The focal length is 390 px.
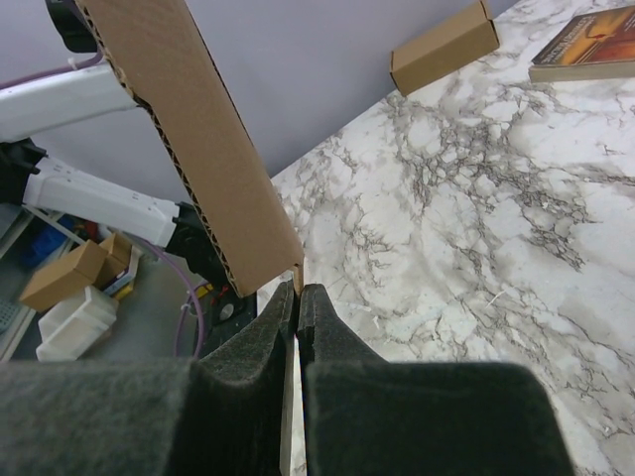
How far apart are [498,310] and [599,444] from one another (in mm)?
130

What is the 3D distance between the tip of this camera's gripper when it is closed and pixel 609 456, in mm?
270

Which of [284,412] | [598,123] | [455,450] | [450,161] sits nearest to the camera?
[455,450]

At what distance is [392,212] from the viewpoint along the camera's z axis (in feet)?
1.820

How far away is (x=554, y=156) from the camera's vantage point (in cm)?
44.9

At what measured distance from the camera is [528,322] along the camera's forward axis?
0.351m

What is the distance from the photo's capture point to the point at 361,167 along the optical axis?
2.219 ft

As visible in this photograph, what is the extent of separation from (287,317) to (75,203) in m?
0.546

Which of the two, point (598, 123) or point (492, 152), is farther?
point (492, 152)

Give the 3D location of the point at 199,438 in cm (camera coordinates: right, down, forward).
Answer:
(-1.1, 1.8, 3.5)

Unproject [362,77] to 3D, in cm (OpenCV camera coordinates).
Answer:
(8.9, -33.4, 80.3)

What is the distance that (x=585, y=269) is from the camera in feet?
1.149

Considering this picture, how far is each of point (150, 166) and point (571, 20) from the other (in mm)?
809

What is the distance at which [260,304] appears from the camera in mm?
601

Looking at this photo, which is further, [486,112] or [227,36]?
[227,36]

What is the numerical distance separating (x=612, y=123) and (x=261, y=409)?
0.529 metres

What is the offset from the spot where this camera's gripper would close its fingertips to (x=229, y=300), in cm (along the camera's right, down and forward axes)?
(-14.3, 8.4, 50.2)

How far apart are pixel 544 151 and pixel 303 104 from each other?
500 millimetres

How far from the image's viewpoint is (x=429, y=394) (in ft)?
0.105

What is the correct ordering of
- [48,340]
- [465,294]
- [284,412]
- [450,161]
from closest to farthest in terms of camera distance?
[284,412] < [465,294] < [450,161] < [48,340]

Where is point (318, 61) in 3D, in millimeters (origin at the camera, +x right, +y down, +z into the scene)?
(-1, -354, 773)

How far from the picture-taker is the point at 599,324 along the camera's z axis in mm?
316

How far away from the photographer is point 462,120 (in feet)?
1.940

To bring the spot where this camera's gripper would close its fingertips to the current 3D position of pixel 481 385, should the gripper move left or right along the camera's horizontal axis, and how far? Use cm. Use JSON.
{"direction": "right", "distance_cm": 2.0}

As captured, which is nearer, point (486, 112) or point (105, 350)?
point (486, 112)

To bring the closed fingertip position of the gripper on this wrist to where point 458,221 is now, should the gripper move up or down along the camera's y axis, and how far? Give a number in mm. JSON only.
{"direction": "up", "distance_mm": 40}

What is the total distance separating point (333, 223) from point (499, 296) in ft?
0.974
